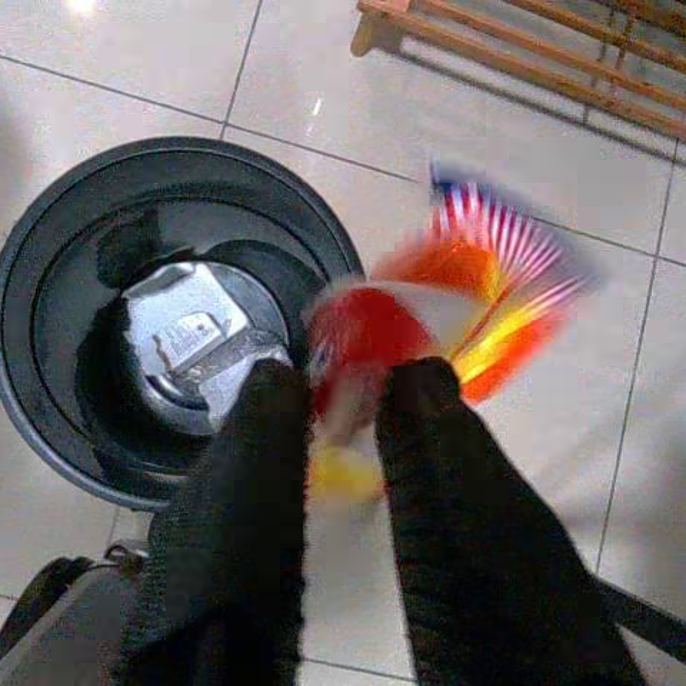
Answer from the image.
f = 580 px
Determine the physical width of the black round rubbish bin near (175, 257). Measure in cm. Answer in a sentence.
Measured across, the black round rubbish bin near (175, 257) comes to 24.0 cm.
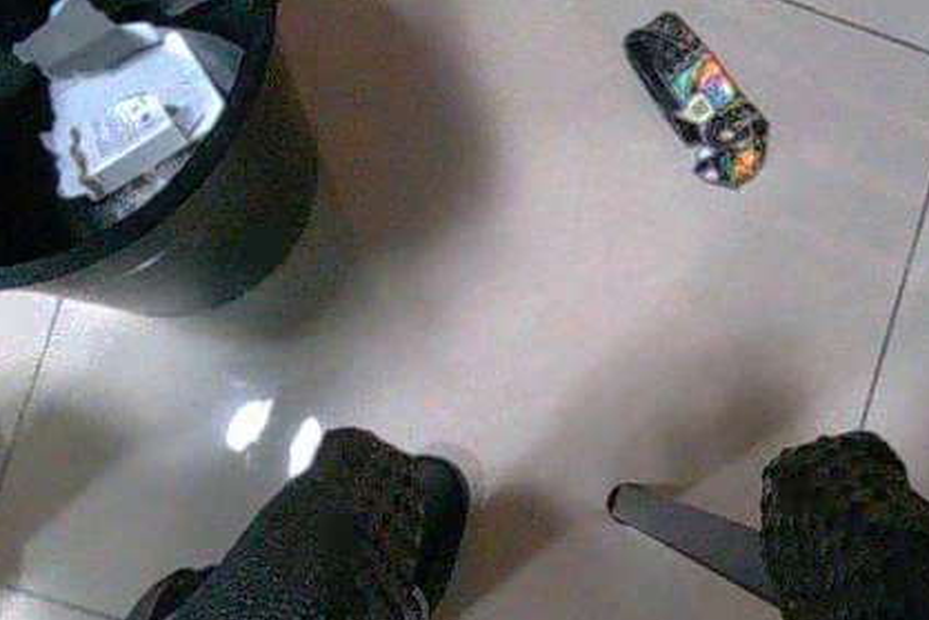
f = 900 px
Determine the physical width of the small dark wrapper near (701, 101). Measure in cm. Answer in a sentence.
Measured across, the small dark wrapper near (701, 101) comes to 5.0 cm.
